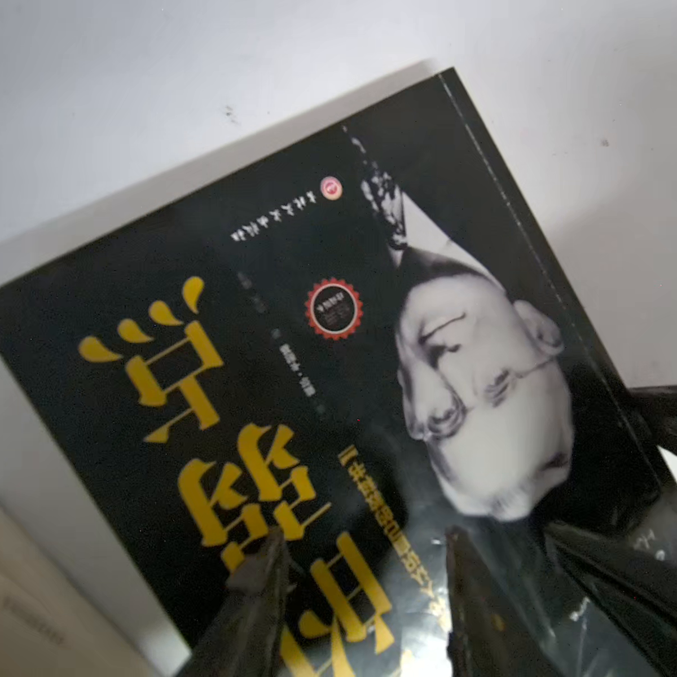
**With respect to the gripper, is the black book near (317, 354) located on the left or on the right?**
I'm going with left.

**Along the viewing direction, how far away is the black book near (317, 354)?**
About 10.5 cm.

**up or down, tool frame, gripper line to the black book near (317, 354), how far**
Approximately 3.5 cm up.

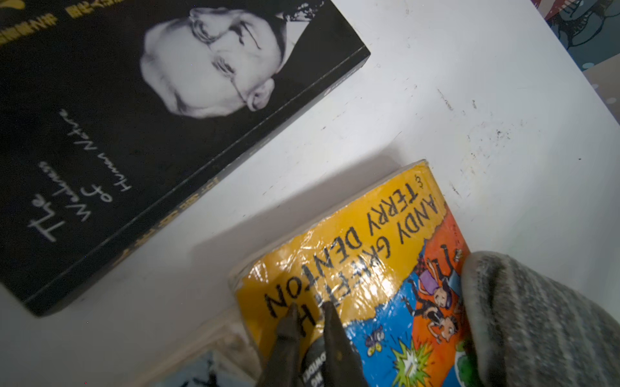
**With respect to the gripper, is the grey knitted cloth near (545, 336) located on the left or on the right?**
I'm going with right.

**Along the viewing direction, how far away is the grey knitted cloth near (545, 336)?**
About 10.5 cm.

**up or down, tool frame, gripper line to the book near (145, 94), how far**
Approximately 8.0 cm up.

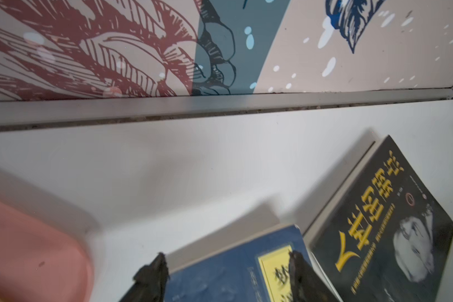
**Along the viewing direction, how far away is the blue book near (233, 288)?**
About 14.5 cm.

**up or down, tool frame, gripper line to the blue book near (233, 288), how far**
Approximately 6.4 cm down.

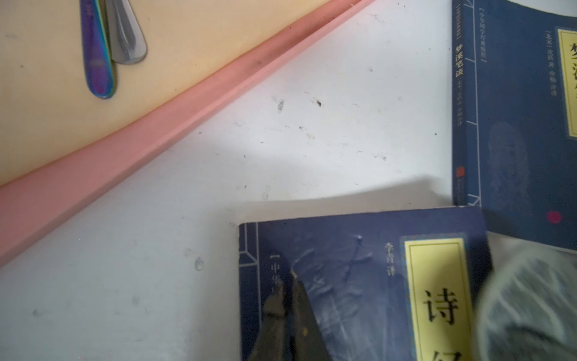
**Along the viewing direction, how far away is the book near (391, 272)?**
About 9.3 cm.

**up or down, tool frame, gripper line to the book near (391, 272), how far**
Approximately 1.0 cm up.

